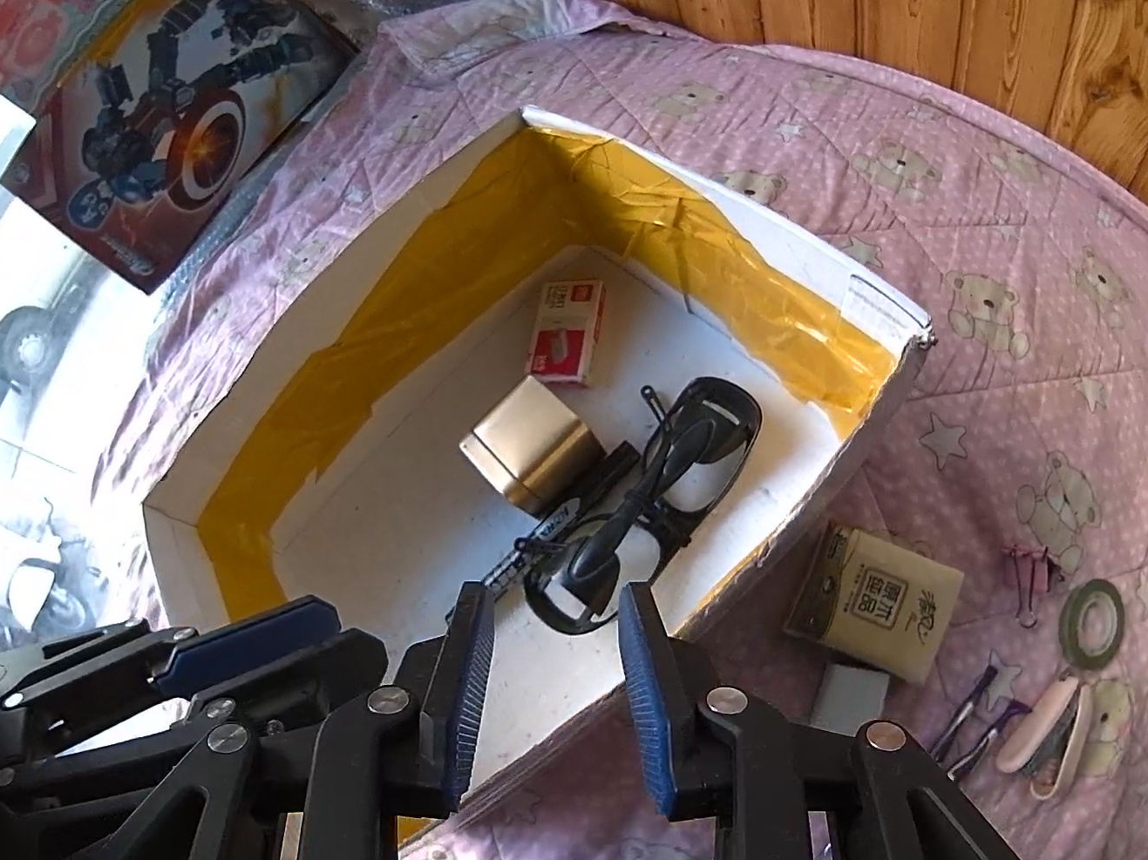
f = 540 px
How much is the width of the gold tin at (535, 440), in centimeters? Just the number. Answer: 5
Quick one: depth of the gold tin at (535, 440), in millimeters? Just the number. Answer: 253
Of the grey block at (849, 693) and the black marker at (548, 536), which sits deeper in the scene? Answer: black marker
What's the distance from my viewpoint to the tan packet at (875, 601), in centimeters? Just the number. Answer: 20
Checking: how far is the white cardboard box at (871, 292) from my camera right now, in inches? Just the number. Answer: 6
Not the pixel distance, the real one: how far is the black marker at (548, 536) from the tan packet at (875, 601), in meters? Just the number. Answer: 0.16
